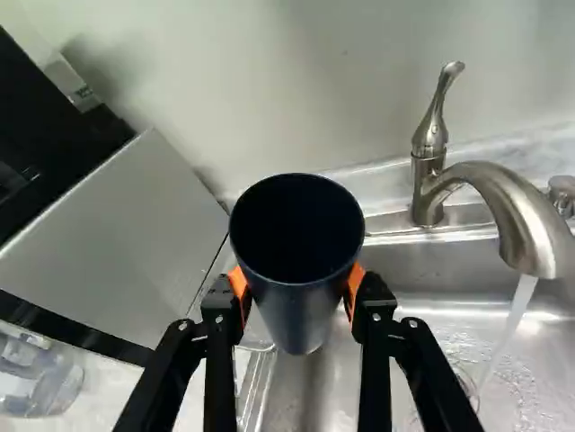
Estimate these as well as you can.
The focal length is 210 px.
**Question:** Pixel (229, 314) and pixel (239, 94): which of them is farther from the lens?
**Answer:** pixel (239, 94)

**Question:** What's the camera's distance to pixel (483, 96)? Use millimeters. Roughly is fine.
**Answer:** roughly 351mm

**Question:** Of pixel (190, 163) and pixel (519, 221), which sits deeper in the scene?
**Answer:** pixel (190, 163)

